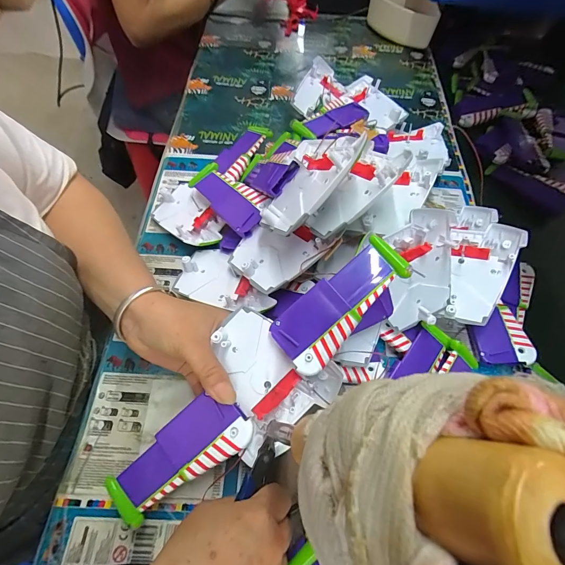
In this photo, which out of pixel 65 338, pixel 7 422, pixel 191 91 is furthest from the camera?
pixel 191 91

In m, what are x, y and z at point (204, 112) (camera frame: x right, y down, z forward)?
(-0.125, -0.269, 0.509)

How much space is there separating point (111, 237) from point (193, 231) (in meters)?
0.092

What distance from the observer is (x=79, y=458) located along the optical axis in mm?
290

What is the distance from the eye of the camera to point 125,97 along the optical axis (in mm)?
786

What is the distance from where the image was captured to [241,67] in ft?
1.859

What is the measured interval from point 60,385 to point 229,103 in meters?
0.470

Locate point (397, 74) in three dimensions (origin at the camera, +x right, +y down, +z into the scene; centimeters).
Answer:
(20.8, -37.7, 58.2)

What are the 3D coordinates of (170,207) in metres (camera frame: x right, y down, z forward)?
(-0.144, -0.096, 0.411)

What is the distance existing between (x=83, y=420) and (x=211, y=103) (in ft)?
1.580

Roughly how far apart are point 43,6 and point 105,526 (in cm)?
251.5

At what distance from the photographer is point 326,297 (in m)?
0.258

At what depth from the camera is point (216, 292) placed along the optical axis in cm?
33.4

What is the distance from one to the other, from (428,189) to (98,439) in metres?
0.400

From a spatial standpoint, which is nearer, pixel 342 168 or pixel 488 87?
pixel 342 168

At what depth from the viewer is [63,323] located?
0.249m

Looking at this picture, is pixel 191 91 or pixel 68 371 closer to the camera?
pixel 68 371

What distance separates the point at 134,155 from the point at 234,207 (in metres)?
0.687

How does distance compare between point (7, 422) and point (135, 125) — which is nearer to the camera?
point (7, 422)

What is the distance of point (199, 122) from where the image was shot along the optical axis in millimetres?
497

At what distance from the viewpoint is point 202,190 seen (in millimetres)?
385

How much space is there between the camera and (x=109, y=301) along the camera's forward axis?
0.939ft

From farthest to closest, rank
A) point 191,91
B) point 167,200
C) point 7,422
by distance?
point 191,91 → point 167,200 → point 7,422
